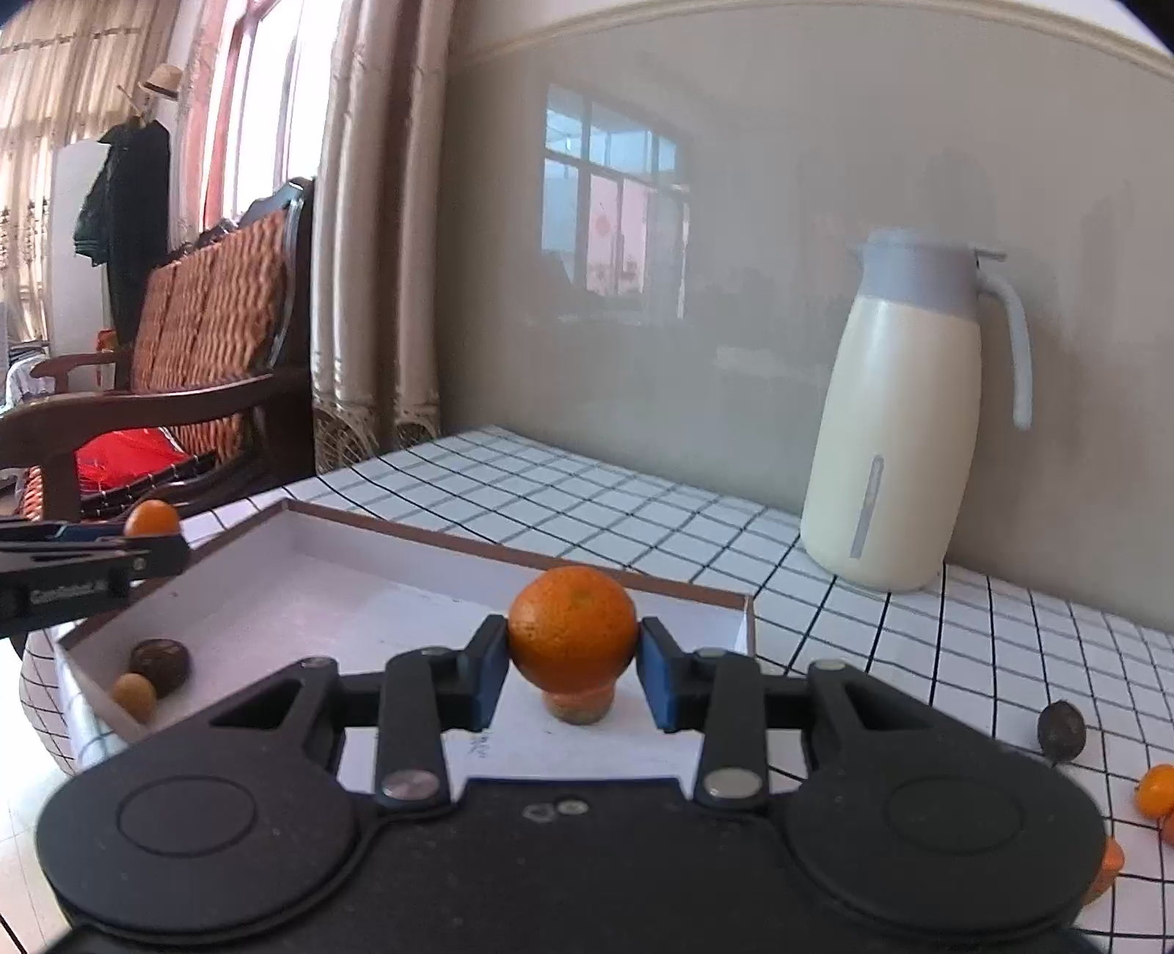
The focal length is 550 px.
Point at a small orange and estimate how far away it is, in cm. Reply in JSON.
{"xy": [572, 624], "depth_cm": 11.4}
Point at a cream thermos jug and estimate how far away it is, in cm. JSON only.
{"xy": [899, 428], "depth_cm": 33.6}
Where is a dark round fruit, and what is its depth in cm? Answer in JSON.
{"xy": [165, 660], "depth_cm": 22.6}
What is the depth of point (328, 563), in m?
0.365
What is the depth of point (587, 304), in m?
0.601
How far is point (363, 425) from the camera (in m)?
0.706
